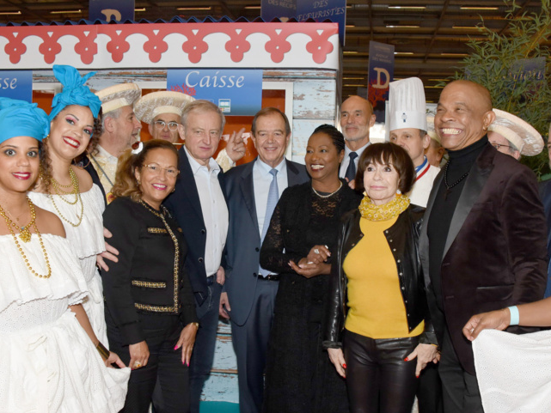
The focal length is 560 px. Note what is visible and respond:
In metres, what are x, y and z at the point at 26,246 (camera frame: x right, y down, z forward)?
(-0.93, 0.15, 2.16)

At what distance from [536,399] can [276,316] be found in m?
1.52

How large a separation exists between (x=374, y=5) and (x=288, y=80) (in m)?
6.57

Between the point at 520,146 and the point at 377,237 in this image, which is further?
the point at 520,146

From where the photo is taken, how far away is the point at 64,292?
7.22 ft

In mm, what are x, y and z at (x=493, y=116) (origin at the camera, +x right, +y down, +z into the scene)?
(1004, -415, 2540)

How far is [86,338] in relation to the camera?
7.65ft

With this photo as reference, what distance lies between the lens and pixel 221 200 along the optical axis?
3654mm

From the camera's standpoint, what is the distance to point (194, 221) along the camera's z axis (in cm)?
338

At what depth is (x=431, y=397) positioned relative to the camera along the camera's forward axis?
10.3 feet

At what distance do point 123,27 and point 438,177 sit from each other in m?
3.33

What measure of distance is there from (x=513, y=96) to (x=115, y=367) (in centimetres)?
305

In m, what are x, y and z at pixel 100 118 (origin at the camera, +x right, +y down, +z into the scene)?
(-0.89, -0.45, 2.91)

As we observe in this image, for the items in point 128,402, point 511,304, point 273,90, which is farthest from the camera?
point 273,90

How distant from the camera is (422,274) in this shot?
2639mm

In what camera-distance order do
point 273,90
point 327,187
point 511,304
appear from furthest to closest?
point 273,90 → point 327,187 → point 511,304

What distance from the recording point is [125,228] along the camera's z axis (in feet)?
9.02

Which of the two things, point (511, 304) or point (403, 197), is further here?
point (403, 197)

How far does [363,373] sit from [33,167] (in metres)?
1.69

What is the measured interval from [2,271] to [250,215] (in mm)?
1750

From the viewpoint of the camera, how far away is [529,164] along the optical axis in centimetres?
437

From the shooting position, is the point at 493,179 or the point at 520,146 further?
the point at 520,146

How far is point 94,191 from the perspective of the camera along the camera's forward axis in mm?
2872
